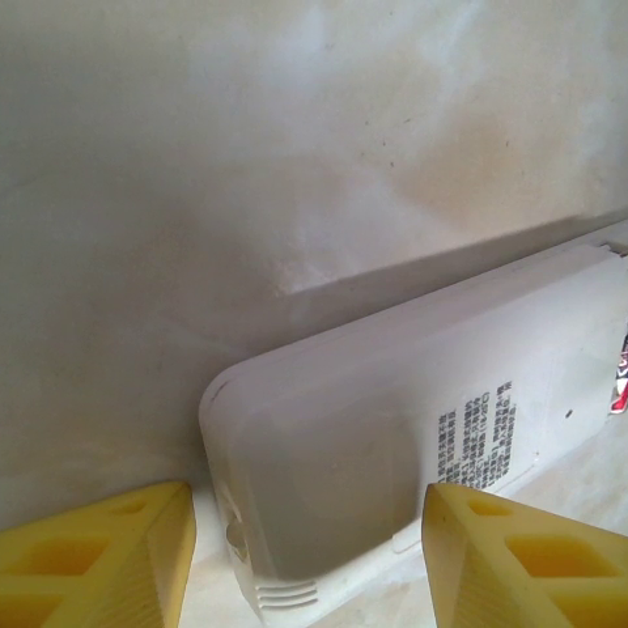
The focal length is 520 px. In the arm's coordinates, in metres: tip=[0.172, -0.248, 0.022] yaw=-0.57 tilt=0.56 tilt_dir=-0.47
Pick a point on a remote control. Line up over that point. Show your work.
Remote control: pixel (418, 419)
Going straight down, the gripper lands at: (308, 506)
Offset right in the image ≈ 0.017 m
Offset up in the image ≈ 0.018 m
Image right, in the arm's axes = (cos(yaw), sin(yaw)) = (cos(-0.57), sin(-0.57)) = (0.842, -0.540)
Image up, in the arm's axes = (-sin(yaw), cos(yaw)) = (0.540, 0.842)
Move = offset right × image right + offset up × image up = 0.017 × (0.842, -0.540) + 0.018 × (0.540, 0.842) = (0.024, 0.006) m
Goal = tip + move = (0.172, -0.248) + (0.024, 0.006) = (0.196, -0.242) m
Distance to move = √(0.024² + 0.006²) = 0.025 m
Lined up already (within 0.02 m)? 0.025 ≥ 0.02, so no
